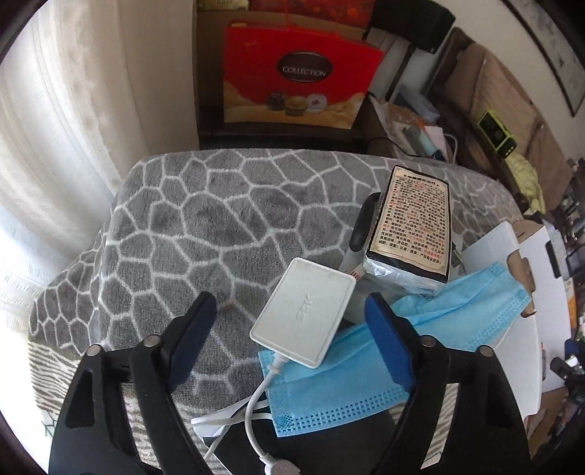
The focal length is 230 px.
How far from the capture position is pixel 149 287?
11.8 centimetres

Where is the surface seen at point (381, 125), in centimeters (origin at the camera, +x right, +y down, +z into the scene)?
(22.8, -27.8, 48.7)

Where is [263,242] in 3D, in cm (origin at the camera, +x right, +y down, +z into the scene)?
(-1.7, 0.4, 14.5)

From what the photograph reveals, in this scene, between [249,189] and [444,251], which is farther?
[249,189]

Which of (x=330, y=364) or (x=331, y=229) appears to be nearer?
(x=330, y=364)

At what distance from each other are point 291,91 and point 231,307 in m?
0.458

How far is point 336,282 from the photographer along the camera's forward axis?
0.395 feet

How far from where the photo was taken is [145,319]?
10.8 cm

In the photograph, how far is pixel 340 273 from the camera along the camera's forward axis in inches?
4.88

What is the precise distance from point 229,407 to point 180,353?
5.8cm

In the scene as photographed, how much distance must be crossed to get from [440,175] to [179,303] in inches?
11.24

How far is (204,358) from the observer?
106mm

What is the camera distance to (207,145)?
1.498 ft

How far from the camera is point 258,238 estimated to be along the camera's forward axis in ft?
0.477

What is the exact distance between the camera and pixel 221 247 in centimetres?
13.8

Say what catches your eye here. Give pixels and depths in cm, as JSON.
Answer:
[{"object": "printed packet", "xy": [413, 230], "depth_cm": 12.6}, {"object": "grey patterned blanket", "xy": [205, 227], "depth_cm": 14.2}, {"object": "white charger", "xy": [304, 312], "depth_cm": 11.1}, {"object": "blue mask", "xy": [354, 372], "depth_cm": 10.0}]

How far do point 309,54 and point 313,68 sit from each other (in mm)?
34

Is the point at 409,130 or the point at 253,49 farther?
the point at 409,130
